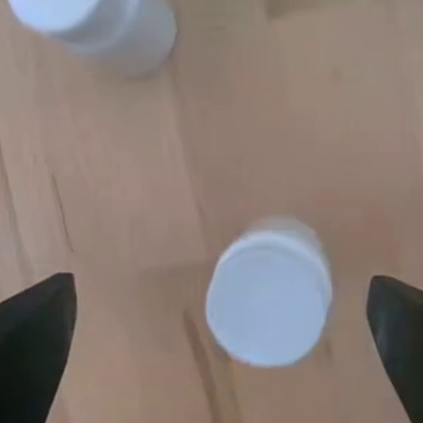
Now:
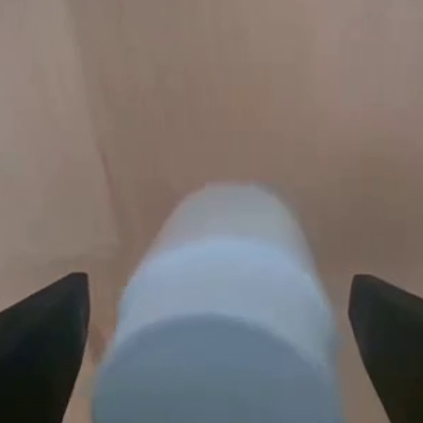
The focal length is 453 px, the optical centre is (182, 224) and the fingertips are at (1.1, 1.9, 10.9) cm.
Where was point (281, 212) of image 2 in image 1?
[308, 233]
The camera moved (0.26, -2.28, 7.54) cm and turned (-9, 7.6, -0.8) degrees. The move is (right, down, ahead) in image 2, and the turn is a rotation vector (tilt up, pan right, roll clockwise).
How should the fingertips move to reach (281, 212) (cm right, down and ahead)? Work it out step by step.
Same point in image 1: (308, 233)
Lens distortion: small
With the camera's turn undone = (308, 233) rotated by (9, -7.6, 0.8) degrees = (246, 163)
Parallax in y = 163 - 212 = -49 px
Pixels from centre = 163 - 224 = -61 px
Depth = (focal length * move down - pixels from centre * move ahead) / parallax = (453 * (-2.28) - (-61) * 7.54) / (-49) = (-1032.84 - (-459.94)) / (-49) = -572.9 / (-49) = 11.7 cm
Right of the camera = (x - centre x) * depth / focal length = (281 - 182) * 11.7 / 453 = 2.6 cm
Down from the camera = (y - centre y) * depth / focal length = (212 - 224) * 11.7 / 453 = -0.3 cm
From the fingertips = (right, down, depth) - fingertips = (2.6, -0.3, 11.7) - (1.1, 1.9, 10.9) = (1.5, -2.2, 0.8) cm
If I closed now, would that point be between the fingertips? maybe
